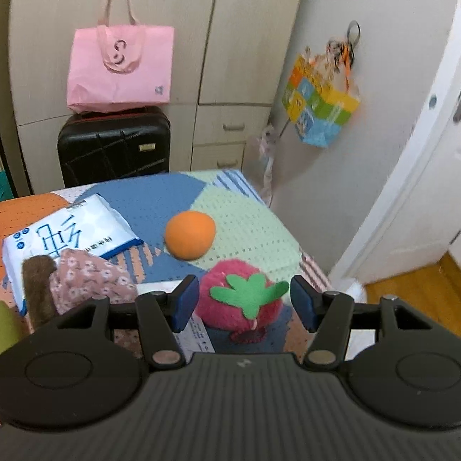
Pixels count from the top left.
[request] the orange foam egg at (x=190, y=231) broader than 3 centimetres
[reply] Yes.
[request] Compute the depth of the blue-white tissue pack at (x=88, y=225) in camera coordinates. Roughly is fine. Spell it out.
[reply] Twenty-one centimetres.
[request] In three-dimensional space, how far apart are the orange foam egg at (x=190, y=231) and the blue-white tissue pack at (x=88, y=225)? Roughly is fine. Spell it out.
[reply] Ten centimetres.
